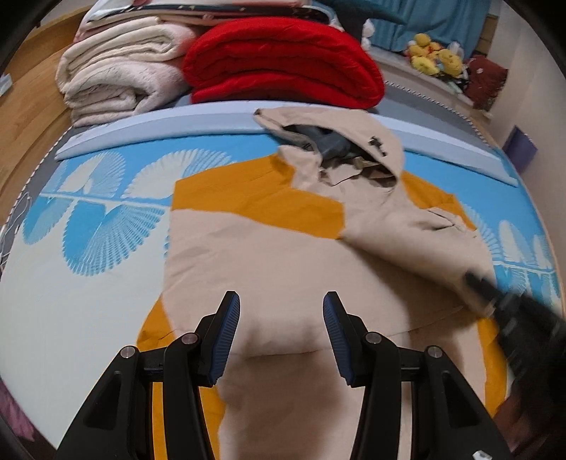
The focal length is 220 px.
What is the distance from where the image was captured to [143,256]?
288mm

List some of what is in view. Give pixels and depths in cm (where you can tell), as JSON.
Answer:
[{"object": "cream blanket", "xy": [117, 78]}, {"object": "red blanket", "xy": [283, 64], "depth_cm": 42.9}]

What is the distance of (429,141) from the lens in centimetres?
50.6

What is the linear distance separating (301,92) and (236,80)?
18.4 cm

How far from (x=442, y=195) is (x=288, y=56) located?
500mm

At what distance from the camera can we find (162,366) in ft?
0.213

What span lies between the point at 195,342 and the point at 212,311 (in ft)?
0.572

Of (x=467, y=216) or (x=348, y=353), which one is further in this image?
(x=467, y=216)

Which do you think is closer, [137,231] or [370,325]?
[370,325]

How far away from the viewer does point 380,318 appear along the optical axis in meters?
0.254

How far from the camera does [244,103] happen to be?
1.597 feet

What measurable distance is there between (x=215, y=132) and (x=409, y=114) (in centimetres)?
70.7

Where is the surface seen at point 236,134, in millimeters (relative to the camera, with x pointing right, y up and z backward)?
(-104, 240, -450)

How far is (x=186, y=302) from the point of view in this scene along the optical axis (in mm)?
239

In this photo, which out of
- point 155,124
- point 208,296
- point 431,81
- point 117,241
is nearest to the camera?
point 208,296

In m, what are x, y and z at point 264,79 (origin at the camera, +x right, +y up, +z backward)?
(-0.047, 0.428, -0.467)

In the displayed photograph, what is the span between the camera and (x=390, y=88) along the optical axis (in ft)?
2.511

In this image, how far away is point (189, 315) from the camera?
0.233 metres
